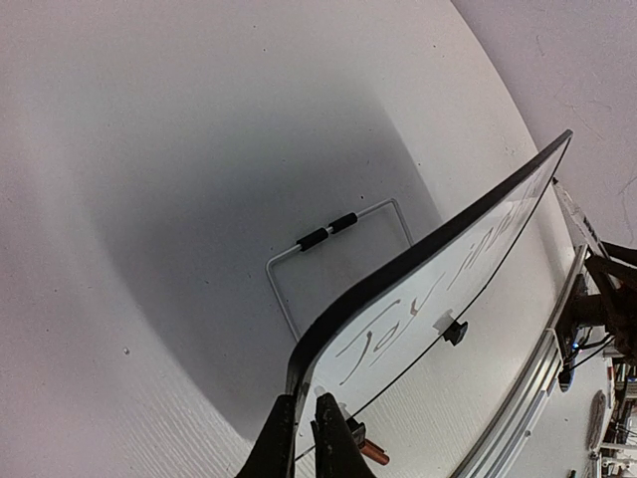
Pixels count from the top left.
Of the two, the surface at [451, 416] and the surface at [21, 233], the farther is the surface at [451, 416].
The vector from the surface at [122, 176] to the surface at [387, 192] has a length of 0.251 meters.
The distance from the camera to the surface at [40, 376] comes out to 0.168 meters.
For the surface at [340, 270] versus the surface at [387, 192], the deeper object is the surface at [387, 192].
The z-distance from the camera to the surface at [122, 176] is 0.225 meters.
Measured point to point, the surface at [371, 400] and the surface at [21, 233] are 0.322 meters apart.
As the crow flies, the surface at [40, 376] to the surface at [340, 270] is 0.258 meters.
The camera sees the surface at [371, 400] at a depth of 0.285 meters.
